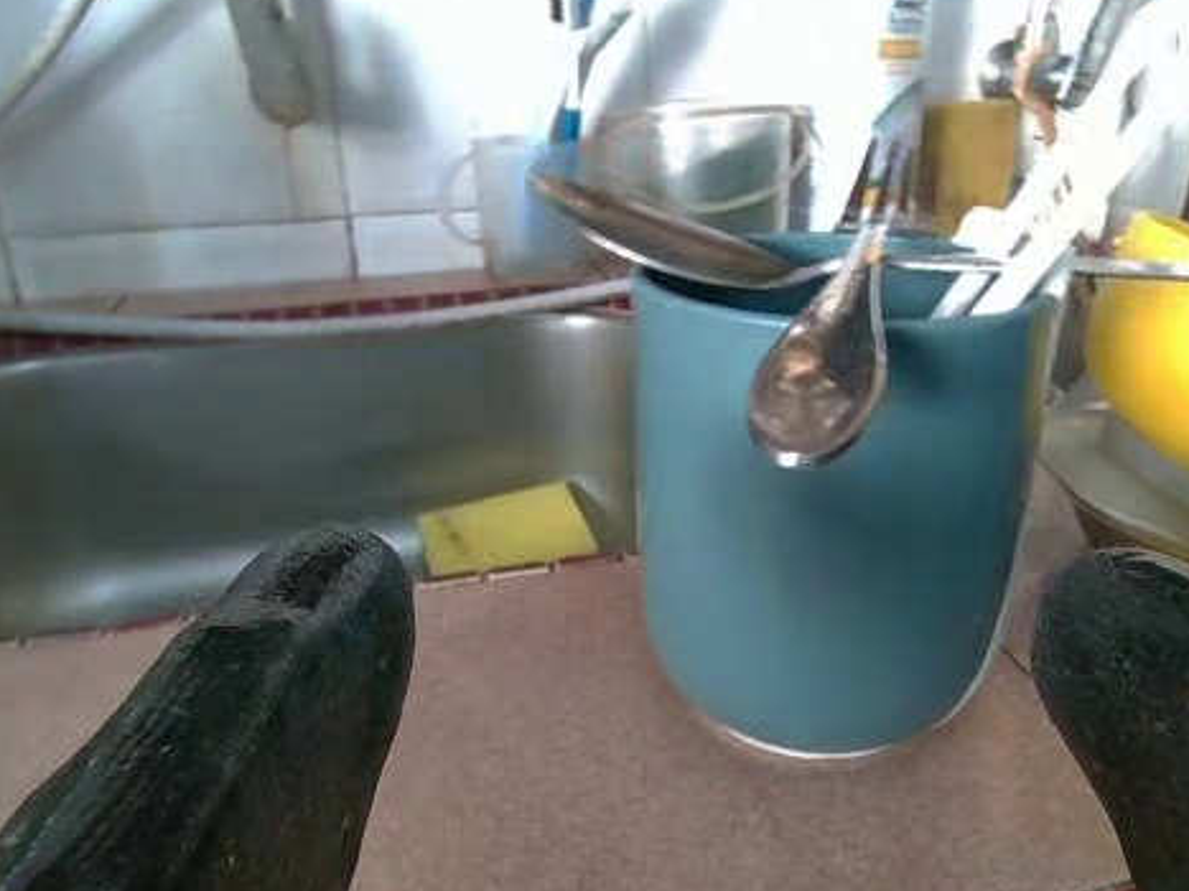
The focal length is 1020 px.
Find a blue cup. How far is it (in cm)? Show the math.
Pixel: (826, 602)
Opposite edges: (640, 512), (1022, 512)
Size in pixels = 1022 − 640 = 382 px
Real size ≈ 7.5 cm
Distance from the camera = focal length × real size / size in pixels = 1020 × 7.5 / 382 = 20.0 cm
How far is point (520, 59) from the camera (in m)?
0.619
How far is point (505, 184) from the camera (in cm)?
58.7
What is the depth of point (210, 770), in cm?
6.3
